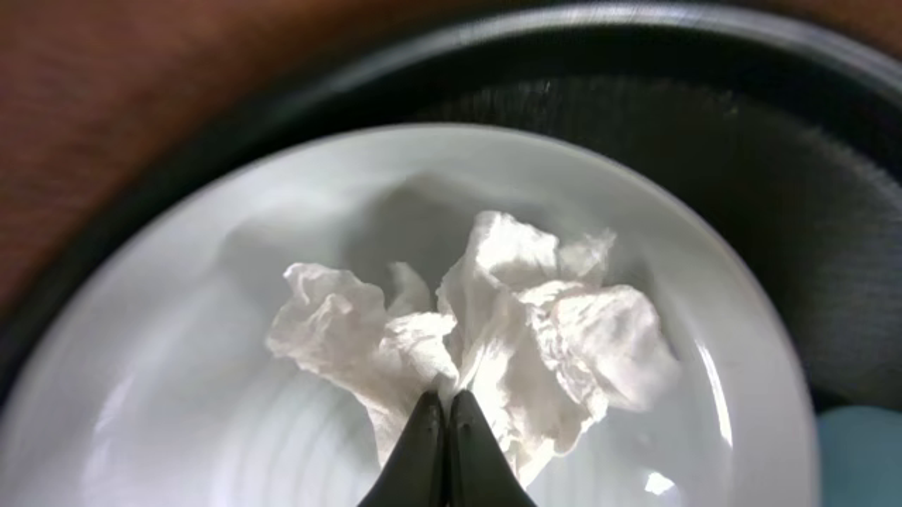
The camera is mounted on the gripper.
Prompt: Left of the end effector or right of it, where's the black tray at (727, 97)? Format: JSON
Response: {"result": "right"}

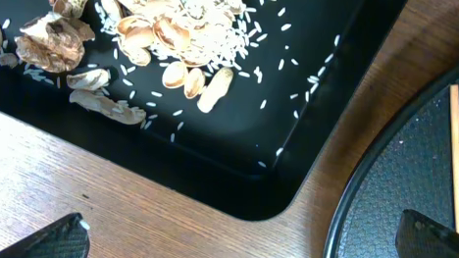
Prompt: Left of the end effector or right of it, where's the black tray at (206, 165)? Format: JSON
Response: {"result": "left"}

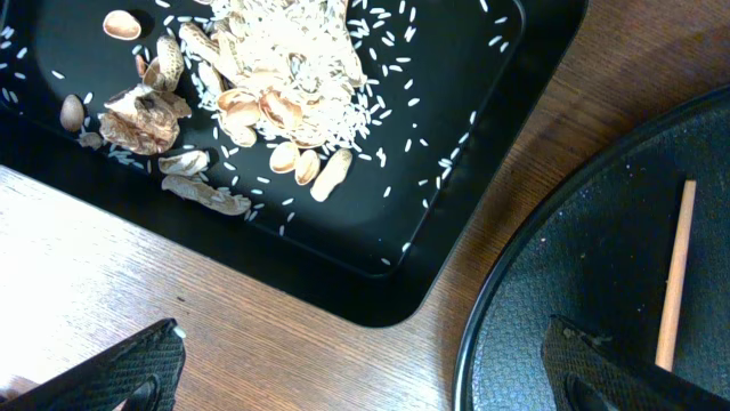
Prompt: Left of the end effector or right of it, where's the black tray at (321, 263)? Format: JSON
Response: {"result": "left"}

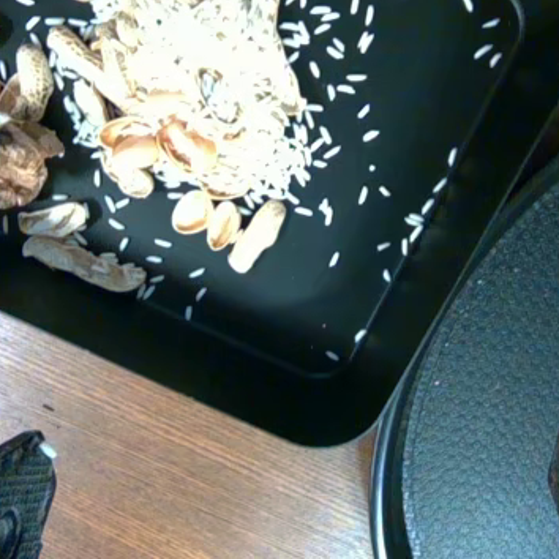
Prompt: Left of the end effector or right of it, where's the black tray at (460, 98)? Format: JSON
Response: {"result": "right"}

